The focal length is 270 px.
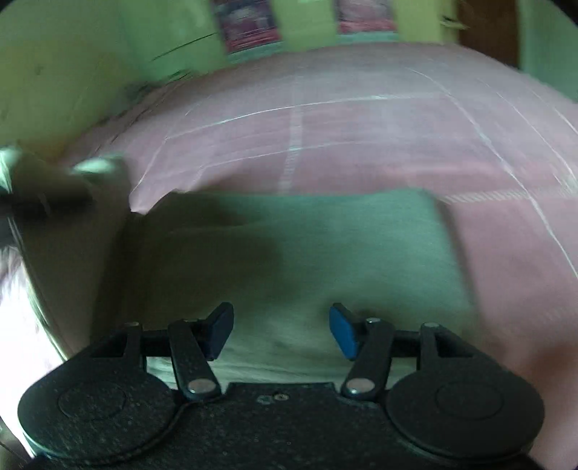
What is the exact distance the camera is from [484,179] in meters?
0.244

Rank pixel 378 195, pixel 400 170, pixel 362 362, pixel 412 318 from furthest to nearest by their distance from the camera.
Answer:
pixel 400 170 → pixel 378 195 → pixel 412 318 → pixel 362 362

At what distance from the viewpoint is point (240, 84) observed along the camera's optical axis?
0.720 m

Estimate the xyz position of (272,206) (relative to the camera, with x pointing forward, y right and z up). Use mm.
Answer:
(267, -14, 39)

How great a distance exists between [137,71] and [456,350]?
210.1 cm

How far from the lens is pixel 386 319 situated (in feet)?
0.558

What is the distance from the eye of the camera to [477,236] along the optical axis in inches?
7.82

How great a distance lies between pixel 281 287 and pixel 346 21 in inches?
71.89

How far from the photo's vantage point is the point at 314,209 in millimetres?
251

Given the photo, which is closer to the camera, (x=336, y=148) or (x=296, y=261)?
(x=296, y=261)

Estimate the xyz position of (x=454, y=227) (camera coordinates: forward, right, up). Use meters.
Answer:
(0.211, 0.155, 0.017)

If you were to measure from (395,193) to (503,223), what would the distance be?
121 mm

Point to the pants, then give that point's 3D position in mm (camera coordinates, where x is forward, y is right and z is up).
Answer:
(325, 253), at (217, 32, -6)

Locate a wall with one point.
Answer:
(54, 90)

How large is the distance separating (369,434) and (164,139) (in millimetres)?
638

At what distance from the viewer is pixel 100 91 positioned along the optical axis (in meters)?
1.020

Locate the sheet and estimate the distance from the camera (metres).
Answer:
[361,144], 0.336 metres

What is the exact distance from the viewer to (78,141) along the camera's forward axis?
30.07 inches

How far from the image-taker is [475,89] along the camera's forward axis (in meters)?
0.412

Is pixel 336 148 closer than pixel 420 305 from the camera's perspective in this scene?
No
